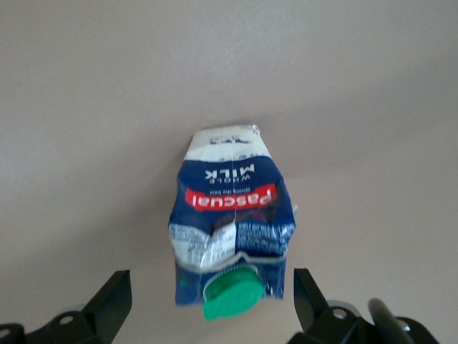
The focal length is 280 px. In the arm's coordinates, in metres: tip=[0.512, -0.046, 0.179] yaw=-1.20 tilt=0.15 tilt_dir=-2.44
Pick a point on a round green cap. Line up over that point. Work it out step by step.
Round green cap: pixel (237, 289)
Where the gripper would land: (212, 274)
Gap right in the image ≈ 0.013 m
Gap up in the image ≈ 0.003 m
Image right, in the arm's axes = (cos(yaw), sin(yaw)) = (cos(-1.20), sin(-1.20)) = (0.362, -0.932)
Image up, in the arm's axes = (-sin(yaw), cos(yaw)) = (0.932, 0.362)
Move = gap right × image right + gap up × image up = 0.013 × (0.362, -0.932) + 0.003 × (0.932, 0.362) = (0.008, -0.011) m
Target = tip + move = (0.512, -0.046) + (0.008, -0.011) = (0.520, -0.057) m
Length of the move = √(0.008² + (-0.011)²) = 0.014 m
Lined up before moving (within 0.02 m)? 0.014 < 0.02, so yes
